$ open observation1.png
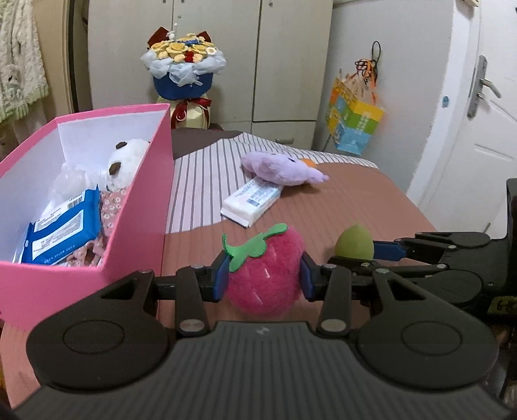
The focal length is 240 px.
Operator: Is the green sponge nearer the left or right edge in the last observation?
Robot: Right
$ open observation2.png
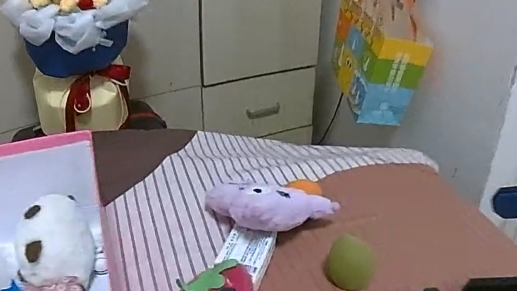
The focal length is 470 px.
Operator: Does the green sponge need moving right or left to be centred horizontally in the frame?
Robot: Left
